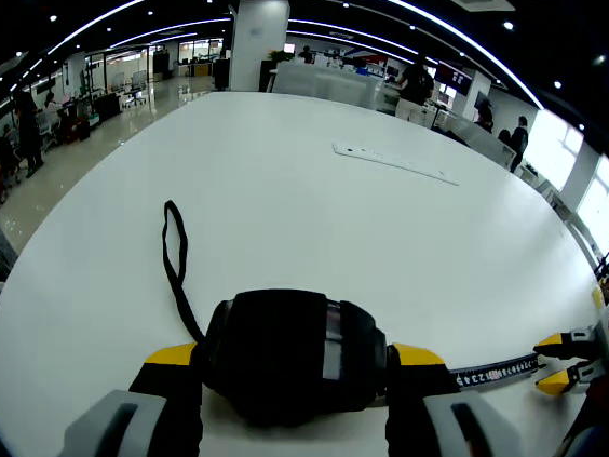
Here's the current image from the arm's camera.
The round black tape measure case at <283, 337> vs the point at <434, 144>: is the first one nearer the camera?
Yep.

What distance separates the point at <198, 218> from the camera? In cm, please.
The camera is 22 cm from the point at <198, 218>.

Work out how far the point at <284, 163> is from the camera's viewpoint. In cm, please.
33 cm from the camera.

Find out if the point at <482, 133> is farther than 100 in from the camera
Nope.

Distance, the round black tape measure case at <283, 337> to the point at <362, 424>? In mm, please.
My estimate is 106 mm.

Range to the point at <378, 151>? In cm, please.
Maybe 45 cm.

